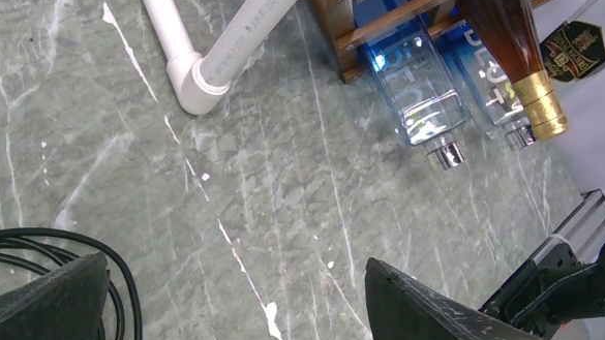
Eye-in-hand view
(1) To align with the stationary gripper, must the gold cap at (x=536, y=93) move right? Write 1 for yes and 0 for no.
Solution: 0
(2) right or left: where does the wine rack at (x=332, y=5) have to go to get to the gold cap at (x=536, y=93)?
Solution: Right
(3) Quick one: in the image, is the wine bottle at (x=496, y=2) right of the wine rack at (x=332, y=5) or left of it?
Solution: Right
